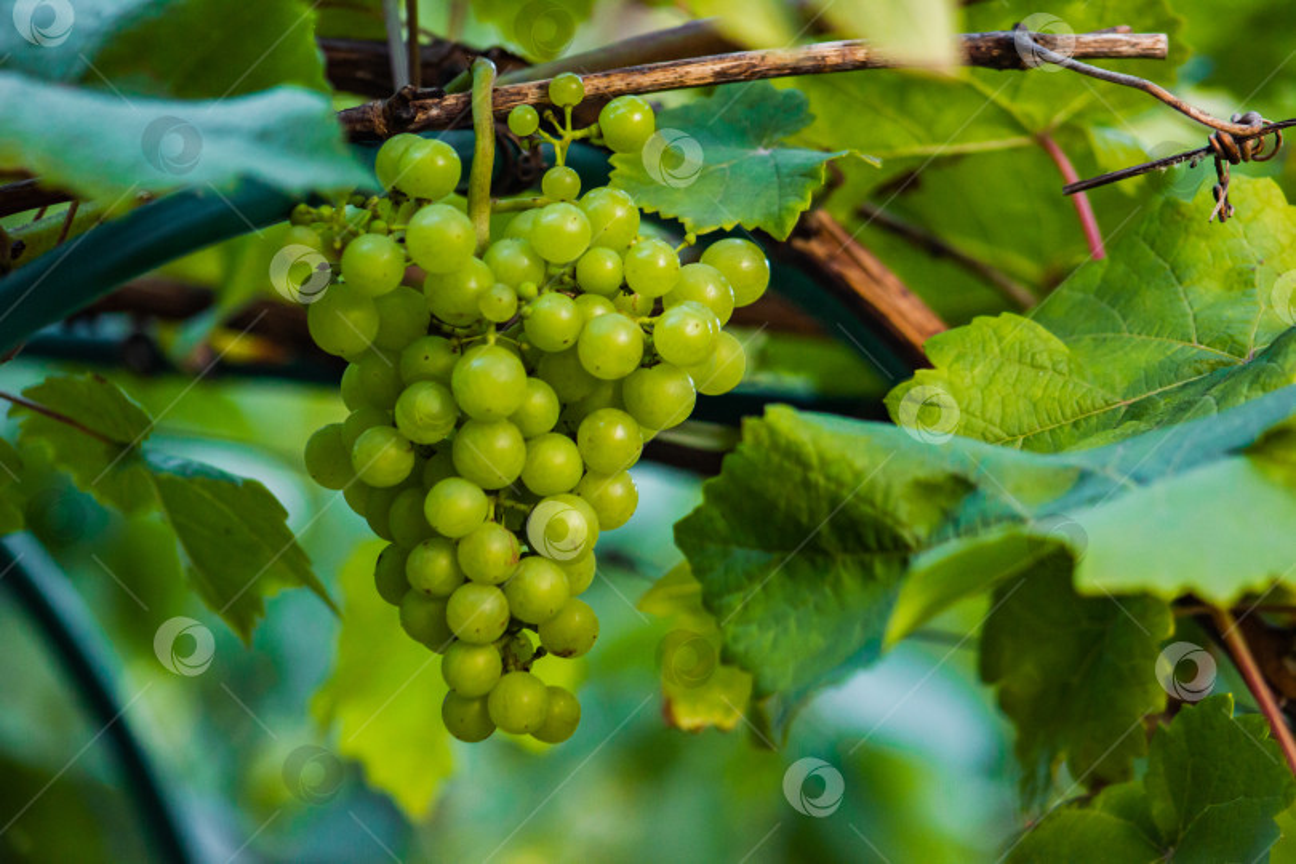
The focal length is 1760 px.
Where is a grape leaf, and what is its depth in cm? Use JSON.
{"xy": [183, 493], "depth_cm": 50.6}
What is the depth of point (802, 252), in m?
0.546
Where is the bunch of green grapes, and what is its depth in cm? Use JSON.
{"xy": [511, 397], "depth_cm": 39.6}
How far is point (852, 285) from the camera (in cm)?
55.2
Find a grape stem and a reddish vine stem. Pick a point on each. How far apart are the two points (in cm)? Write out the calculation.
Grape stem: pixel (482, 151), depth ~ 41.1 cm
Reddish vine stem: pixel (716, 71), depth ~ 44.0 cm
Difference across the image ~ 6.1 cm
Depth difference = 44.0 - 41.1 = 2.9 cm
Distance = sqrt(difference across the image**2 + depth difference**2) = sqrt(6.1**2 + 2.9**2) = 6.8 cm
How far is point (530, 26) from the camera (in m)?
0.644
